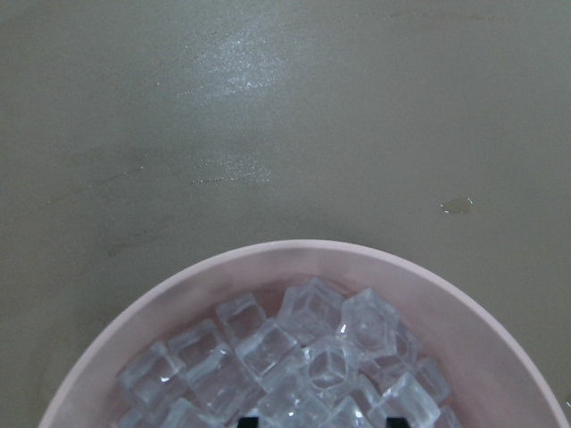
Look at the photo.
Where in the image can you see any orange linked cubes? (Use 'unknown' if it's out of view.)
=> unknown
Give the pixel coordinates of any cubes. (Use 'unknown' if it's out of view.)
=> 312,343
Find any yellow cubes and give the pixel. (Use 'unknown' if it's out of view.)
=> unknown
